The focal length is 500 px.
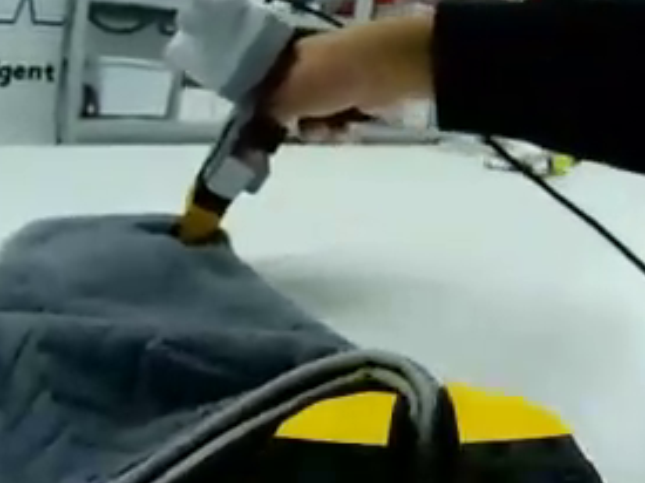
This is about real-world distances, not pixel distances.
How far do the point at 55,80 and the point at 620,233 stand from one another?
2.644 m

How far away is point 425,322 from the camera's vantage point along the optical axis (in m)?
0.323

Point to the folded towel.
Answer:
(106, 371)

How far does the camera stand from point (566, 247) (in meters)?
0.503

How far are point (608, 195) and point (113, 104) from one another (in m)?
2.147

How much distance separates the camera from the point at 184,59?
29.6 cm

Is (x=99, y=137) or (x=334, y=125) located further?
(x=99, y=137)

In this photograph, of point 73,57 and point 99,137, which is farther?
point 99,137

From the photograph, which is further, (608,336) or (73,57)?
(73,57)

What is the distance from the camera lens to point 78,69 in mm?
1854

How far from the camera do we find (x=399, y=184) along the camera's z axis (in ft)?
2.675

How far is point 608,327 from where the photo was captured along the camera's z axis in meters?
0.309

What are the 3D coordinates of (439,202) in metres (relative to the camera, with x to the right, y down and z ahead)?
(0.165, -0.054, 0.690)

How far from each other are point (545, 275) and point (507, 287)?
54 mm

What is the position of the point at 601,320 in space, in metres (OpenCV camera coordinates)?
(0.198, 0.063, 0.320)

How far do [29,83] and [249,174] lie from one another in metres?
2.530

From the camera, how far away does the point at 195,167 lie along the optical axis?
32.47 inches

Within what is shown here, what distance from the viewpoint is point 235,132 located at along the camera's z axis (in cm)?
31.2
